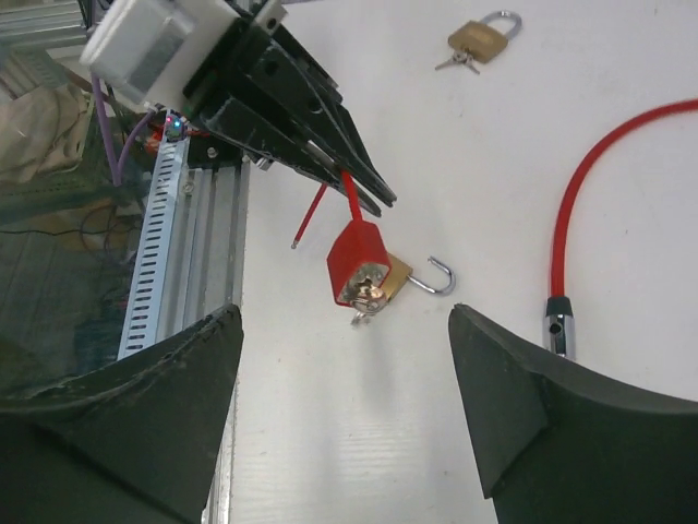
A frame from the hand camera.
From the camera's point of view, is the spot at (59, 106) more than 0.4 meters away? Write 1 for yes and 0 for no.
1
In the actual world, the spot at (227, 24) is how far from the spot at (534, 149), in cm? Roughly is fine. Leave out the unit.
41
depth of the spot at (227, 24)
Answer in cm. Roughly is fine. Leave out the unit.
21
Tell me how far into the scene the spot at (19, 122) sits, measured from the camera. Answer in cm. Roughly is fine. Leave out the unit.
85
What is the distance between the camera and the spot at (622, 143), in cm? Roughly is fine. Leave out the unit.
50
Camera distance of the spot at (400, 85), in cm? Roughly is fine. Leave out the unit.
57
